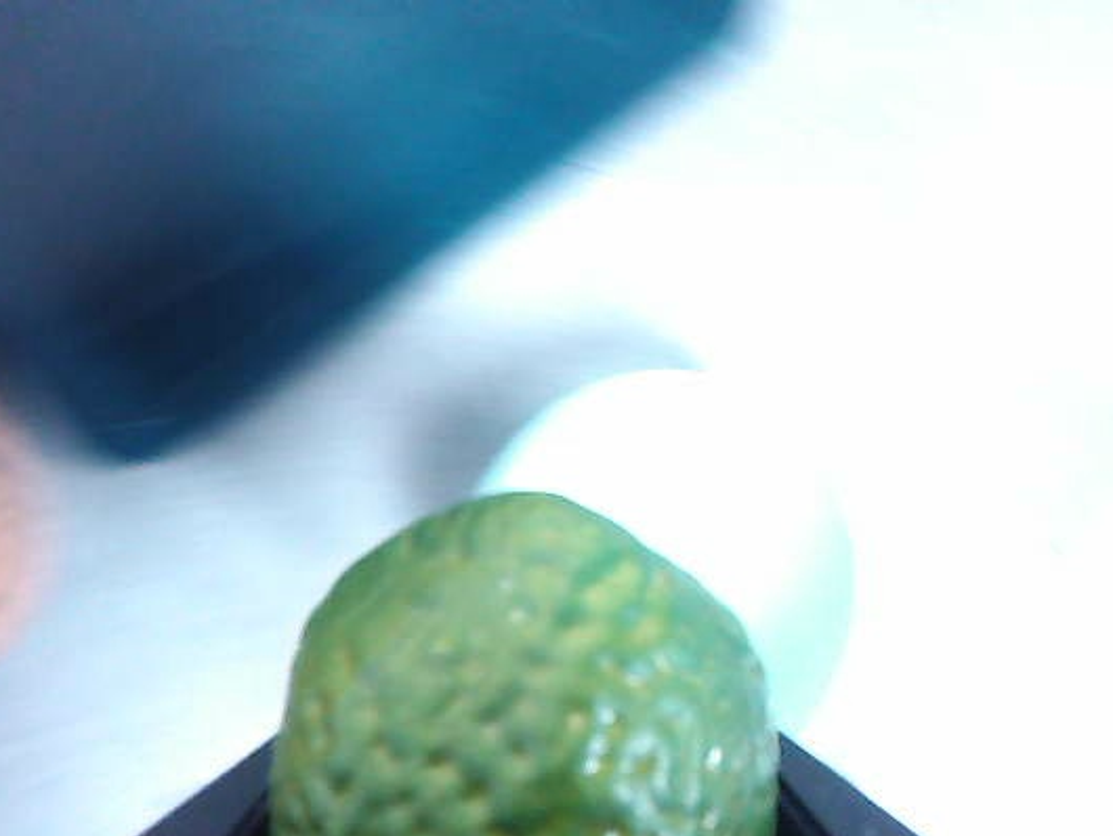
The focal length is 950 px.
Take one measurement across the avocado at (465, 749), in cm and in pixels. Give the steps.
Real size ≈ 4.8 cm
Endpoints: (276, 749), (778, 749)
Size in the image = 778 - 276 = 502 px
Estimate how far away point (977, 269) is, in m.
0.36
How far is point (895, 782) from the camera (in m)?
0.34
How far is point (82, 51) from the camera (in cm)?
27.8
